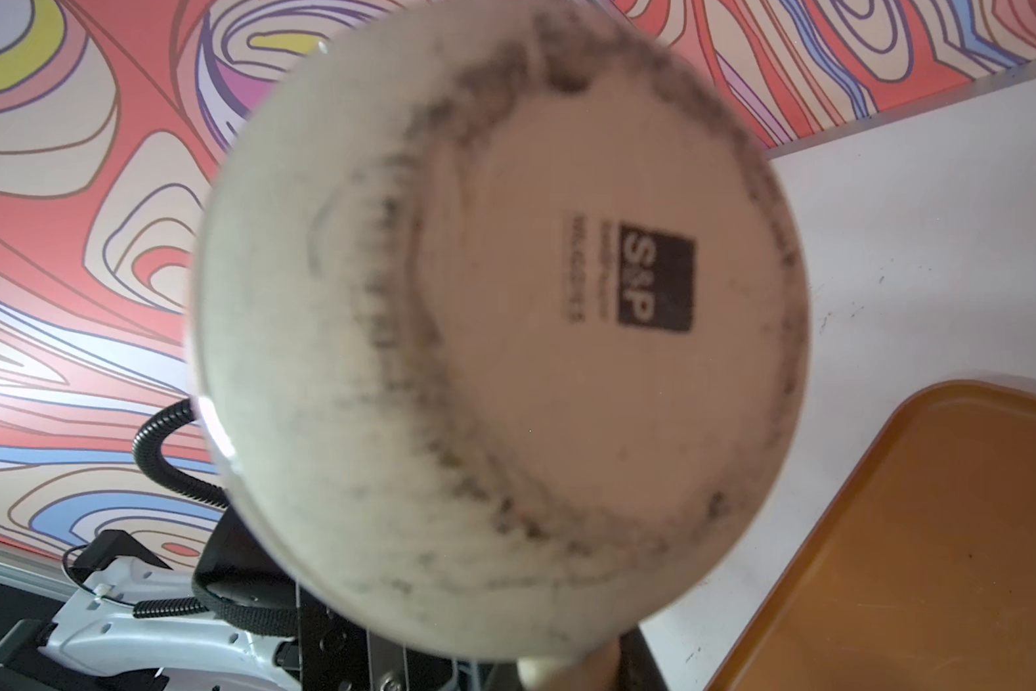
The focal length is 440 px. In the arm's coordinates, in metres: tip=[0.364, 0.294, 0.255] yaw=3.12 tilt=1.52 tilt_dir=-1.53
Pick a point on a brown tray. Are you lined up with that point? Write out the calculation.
Brown tray: at (983, 630)
Going straight down, the gripper lands: below the image
Gap right in the image ≈ 0.037 m
Gap up in the image ≈ 0.068 m
Image right, in the arm's axes = (cos(yaw), sin(yaw)) = (cos(3.12), sin(3.12)) = (-1.000, 0.022)
Image up, in the arm's axes = (-sin(yaw), cos(yaw)) = (-0.022, -1.000)
Move = gap right · image right + gap up · image up = 0.037 · (-1.000, 0.022) + 0.068 · (-0.022, -1.000) = (-0.038, -0.067) m
Goal = tip + move = (0.364, 0.294) + (-0.038, -0.067) = (0.326, 0.227) m
Length of the move = √((-0.038)² + (-0.067)²) = 0.077 m
Lined up (within 0.02 m)? 0.077 ≥ 0.02, so no
